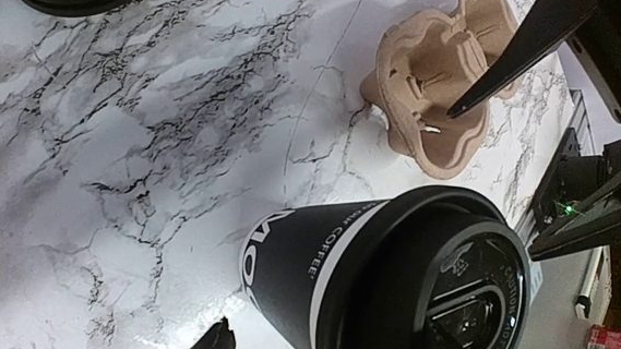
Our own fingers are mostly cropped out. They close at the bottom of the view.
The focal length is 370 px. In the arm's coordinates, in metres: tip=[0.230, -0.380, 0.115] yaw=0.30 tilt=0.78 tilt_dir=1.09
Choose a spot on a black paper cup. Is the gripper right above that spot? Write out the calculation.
Black paper cup: pixel (348, 278)
Where the gripper would land: (325, 340)
Offset right in the picture ≈ 0.005 m
Offset up in the picture ≈ 0.018 m
Picture right, in the arm's axes = (cos(yaw), sin(yaw)) = (cos(0.30), sin(0.30)) = (0.955, 0.296)
Picture up, in the arm's axes = (-sin(yaw), cos(yaw)) = (-0.296, 0.955)
Move = offset right × picture right + offset up × picture up = 0.005 × (0.955, 0.296) + 0.018 × (-0.296, 0.955) = (-0.001, 0.019) m
Goal = tip + move = (0.230, -0.380) + (-0.001, 0.019) = (0.229, -0.361) m
Distance to move = √((-0.001)² + 0.019²) = 0.019 m
Lined up (within 0.02 m)? 0.019 < 0.02, so yes
